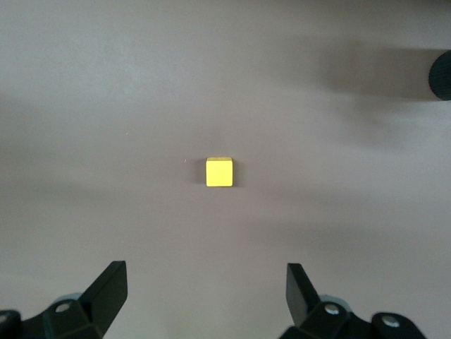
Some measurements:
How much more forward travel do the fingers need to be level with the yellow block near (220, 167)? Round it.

around 14 inches

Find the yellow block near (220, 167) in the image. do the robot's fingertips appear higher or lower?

lower

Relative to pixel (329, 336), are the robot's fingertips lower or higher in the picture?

higher

